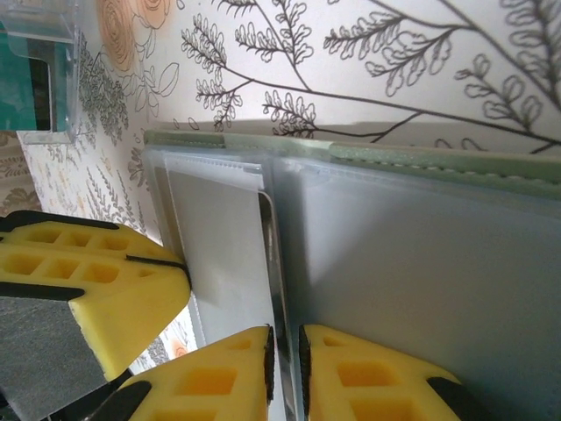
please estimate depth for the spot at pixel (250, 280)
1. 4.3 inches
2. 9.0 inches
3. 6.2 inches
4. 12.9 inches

1. 4.3 inches

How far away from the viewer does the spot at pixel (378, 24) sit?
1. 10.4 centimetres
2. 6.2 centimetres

2. 6.2 centimetres

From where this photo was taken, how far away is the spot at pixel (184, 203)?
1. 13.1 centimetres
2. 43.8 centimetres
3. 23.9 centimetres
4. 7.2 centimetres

1. 13.1 centimetres

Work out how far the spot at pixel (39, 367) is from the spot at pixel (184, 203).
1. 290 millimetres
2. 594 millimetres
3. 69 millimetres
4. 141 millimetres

3. 69 millimetres

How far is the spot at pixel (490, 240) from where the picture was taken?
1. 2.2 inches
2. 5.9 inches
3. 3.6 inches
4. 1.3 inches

1. 2.2 inches

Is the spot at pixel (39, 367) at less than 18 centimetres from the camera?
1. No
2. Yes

2. Yes

